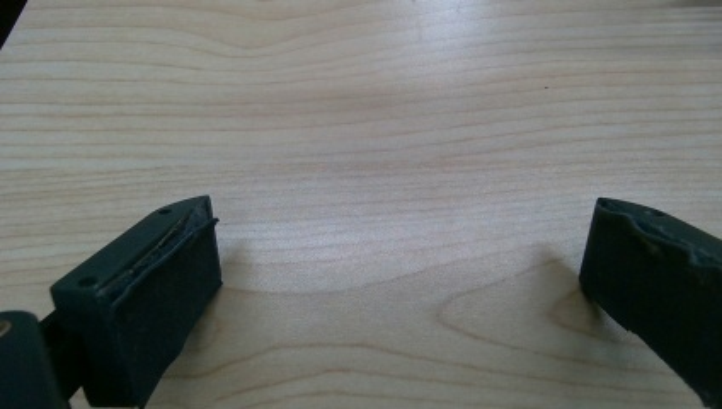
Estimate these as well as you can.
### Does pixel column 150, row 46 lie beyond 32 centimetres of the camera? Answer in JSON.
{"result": false}

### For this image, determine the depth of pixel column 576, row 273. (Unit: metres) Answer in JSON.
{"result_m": 0.097}

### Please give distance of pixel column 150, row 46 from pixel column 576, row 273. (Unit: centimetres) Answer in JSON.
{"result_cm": 15.5}

